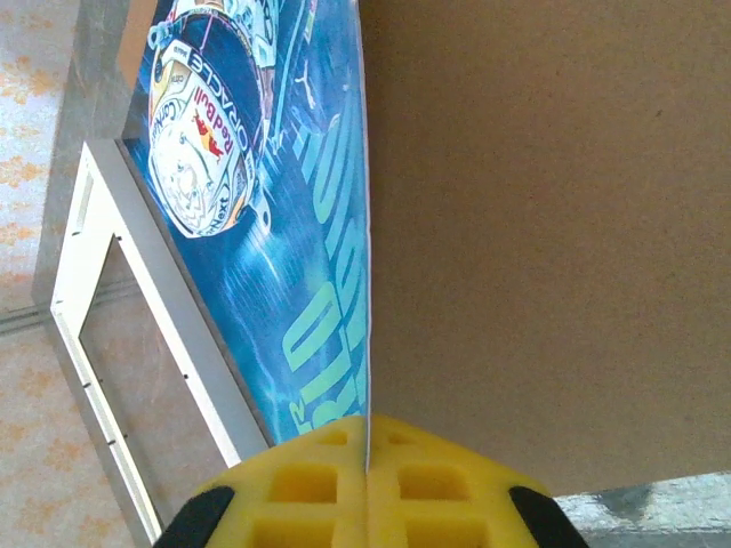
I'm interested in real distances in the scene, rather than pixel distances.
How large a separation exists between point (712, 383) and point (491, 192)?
0.098 m

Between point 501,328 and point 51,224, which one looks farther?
point 51,224

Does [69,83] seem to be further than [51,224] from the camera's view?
No

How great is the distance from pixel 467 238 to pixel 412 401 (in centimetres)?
9.4

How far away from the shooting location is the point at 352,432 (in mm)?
82

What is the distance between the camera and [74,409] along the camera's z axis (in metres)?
0.820

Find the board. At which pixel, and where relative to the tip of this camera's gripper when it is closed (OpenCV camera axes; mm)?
(537,228), offset (63, -51, 76)

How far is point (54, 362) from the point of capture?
83.5cm

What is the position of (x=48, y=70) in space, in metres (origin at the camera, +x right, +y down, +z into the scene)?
(-0.314, -0.195, 0.432)

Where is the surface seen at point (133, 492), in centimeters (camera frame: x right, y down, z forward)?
(-29.6, 27.7, 55.1)

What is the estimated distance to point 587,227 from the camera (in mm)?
158

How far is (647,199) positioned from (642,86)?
0.035 meters

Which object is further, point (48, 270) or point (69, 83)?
point (48, 270)

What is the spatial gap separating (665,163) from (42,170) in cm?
64.4

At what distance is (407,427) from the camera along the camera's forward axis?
84mm

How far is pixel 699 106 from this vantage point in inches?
5.10

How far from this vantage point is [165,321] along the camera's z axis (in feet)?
1.202

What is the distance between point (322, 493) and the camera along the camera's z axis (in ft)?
0.239
